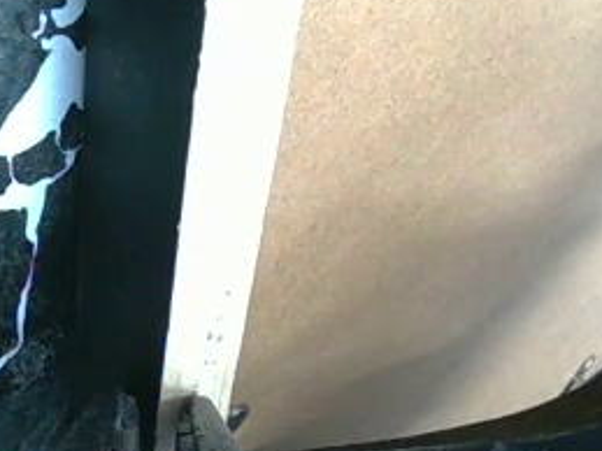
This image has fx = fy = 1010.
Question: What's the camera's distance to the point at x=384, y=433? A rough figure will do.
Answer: Close to 24 centimetres.

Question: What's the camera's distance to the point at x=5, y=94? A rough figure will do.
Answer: Close to 11 centimetres.

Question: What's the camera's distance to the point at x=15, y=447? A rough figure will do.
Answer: Close to 15 centimetres.

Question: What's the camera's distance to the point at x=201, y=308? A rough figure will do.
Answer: Close to 13 centimetres.

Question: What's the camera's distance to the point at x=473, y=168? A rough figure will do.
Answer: Close to 20 centimetres.

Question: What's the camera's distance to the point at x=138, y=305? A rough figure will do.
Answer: Close to 13 centimetres.

